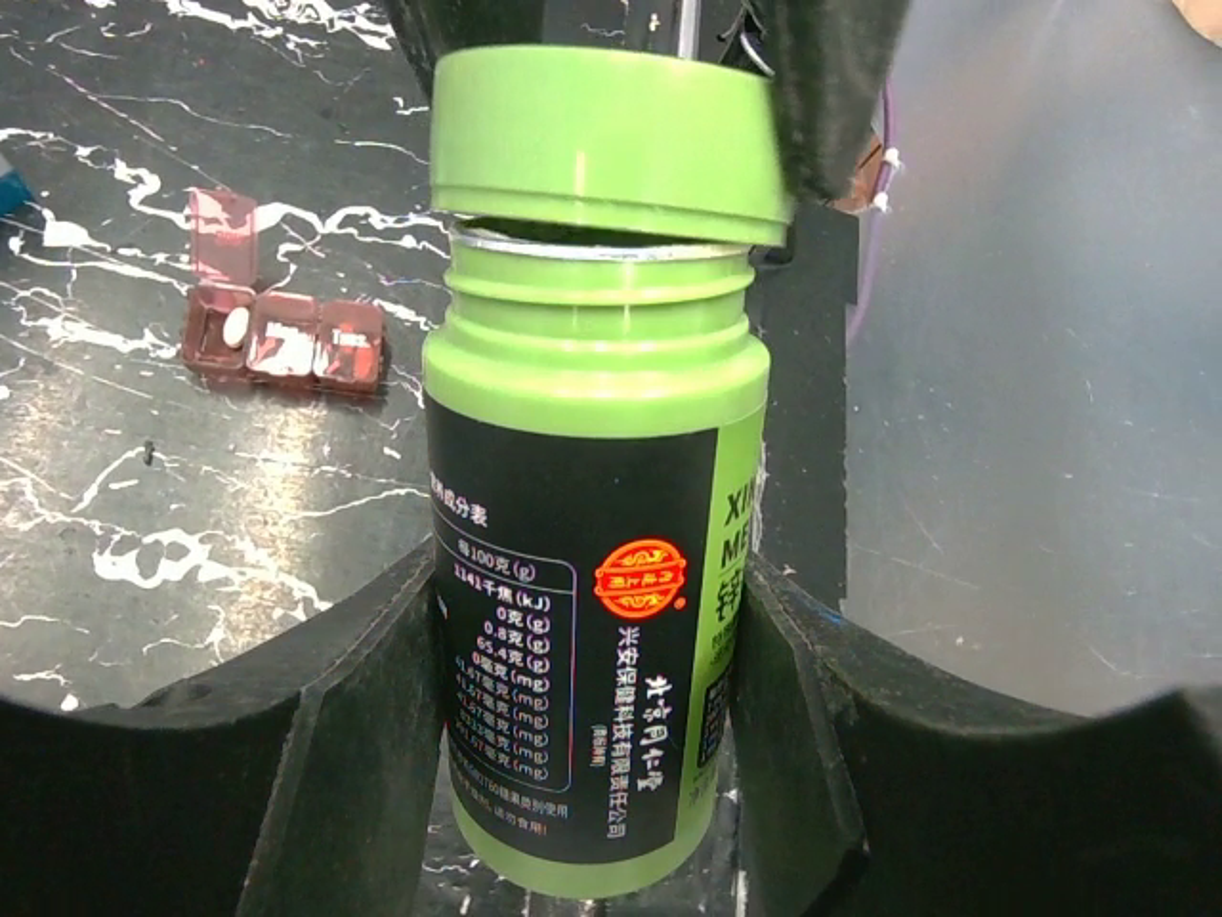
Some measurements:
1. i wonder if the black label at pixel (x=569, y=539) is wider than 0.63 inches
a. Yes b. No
a. Yes
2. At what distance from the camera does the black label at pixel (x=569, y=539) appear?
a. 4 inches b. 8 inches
a. 4 inches
